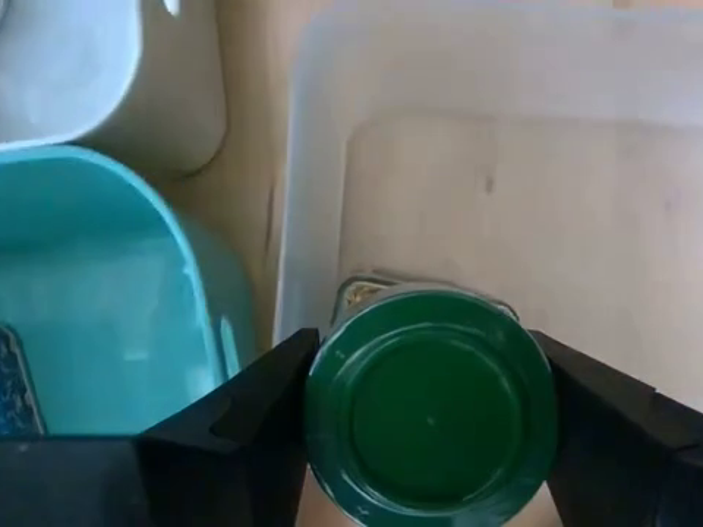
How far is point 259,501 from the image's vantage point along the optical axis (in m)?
0.07

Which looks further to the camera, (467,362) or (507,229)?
(507,229)

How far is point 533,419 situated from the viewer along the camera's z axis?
0.08 meters

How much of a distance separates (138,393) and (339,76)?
0.15 metres

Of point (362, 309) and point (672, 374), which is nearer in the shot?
point (362, 309)

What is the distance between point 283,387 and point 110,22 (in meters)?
0.19

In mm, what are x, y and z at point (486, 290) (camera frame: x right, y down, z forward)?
(53, 11, 185)

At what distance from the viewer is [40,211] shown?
0.15 m

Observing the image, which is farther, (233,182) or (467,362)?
(233,182)

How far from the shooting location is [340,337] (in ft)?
0.26

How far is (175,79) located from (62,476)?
0.12 meters

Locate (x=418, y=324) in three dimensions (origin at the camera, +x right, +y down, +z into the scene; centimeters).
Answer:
(1.1, 1.0, 7.7)

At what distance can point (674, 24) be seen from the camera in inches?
7.02

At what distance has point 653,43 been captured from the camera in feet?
0.59

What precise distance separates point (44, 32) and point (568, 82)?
215 mm

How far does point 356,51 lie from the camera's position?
19.1 cm

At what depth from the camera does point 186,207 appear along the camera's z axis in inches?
7.74

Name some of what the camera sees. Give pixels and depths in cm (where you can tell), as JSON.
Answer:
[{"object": "teal tray", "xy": [63, 264], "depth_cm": 20.0}, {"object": "clear plastic lid", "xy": [549, 174]}]
